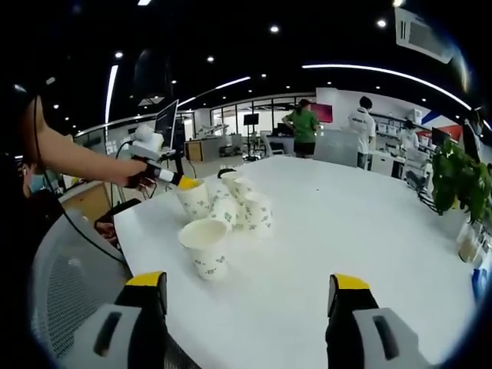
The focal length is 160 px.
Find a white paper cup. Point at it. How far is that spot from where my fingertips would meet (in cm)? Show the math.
Where the fingertips would meet: pixel (260, 263), depth ≈ 12.8 cm
White paper cup: pixel (258, 215), depth ≈ 32.4 cm
Ahead = object depth − fingertip depth = 32.4 − 12.8 = 19.6 cm
Right of the fingertips ≈ 1.2 cm
Down from the fingertips ≈ -1.8 cm
Total distance = √(ahead² + right² + down²) = √(19.6² + 1.2² + (-1.8)²) = 19.7 cm
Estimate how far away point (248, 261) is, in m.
0.274
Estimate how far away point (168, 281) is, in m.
0.225
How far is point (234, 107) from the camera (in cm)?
492.9
